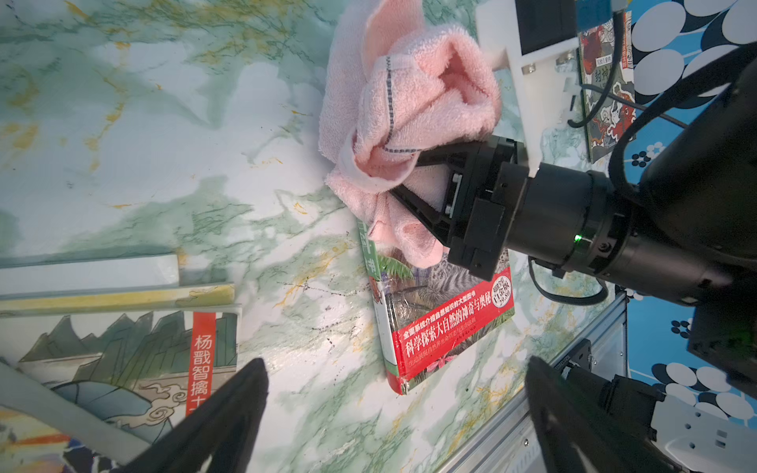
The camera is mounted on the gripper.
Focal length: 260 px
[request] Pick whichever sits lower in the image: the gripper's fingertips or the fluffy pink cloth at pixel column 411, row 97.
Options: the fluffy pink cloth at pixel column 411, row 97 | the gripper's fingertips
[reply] the gripper's fingertips
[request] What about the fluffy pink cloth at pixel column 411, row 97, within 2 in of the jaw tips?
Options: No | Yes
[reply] No
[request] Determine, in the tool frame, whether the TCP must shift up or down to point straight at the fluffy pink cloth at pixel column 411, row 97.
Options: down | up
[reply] up
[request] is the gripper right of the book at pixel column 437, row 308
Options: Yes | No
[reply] No
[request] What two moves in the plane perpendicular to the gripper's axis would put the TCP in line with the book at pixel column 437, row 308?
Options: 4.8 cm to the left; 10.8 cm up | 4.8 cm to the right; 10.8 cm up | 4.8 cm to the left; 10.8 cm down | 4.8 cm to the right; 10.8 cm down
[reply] 4.8 cm to the right; 10.8 cm down
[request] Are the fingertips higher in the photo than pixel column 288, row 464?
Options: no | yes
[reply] yes
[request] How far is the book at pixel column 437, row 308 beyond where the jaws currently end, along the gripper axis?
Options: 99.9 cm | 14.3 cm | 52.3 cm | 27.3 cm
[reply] 14.3 cm
